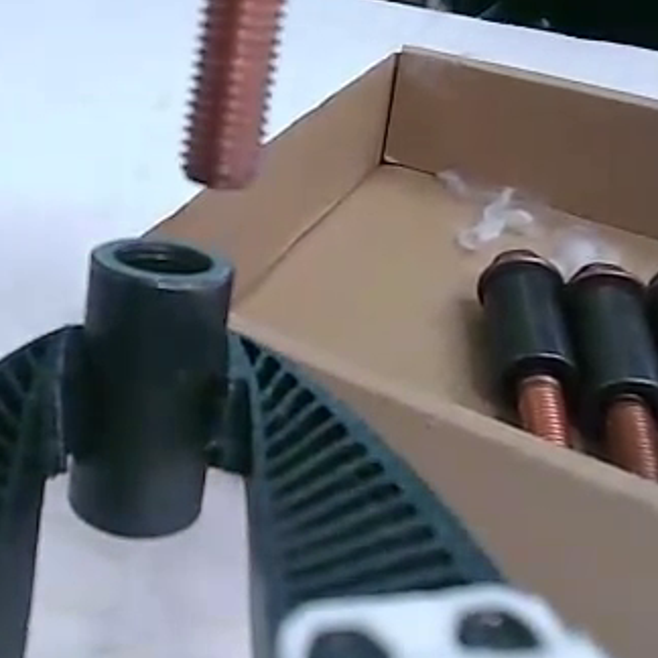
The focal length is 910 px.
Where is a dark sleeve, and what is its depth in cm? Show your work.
Pixel: (145, 384)
Edges: (124, 534), (166, 241)
Span in the image = √((166 - 124)² + (534 - 241)²) = 296 px
Real span ≈ 4.1 cm
Distance from the camera = focal length · real span / span in the image = 910 · 4.1 / 296 = 12.6 cm
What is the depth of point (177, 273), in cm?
13.2
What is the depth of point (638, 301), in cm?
22.0
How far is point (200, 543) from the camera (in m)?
0.18
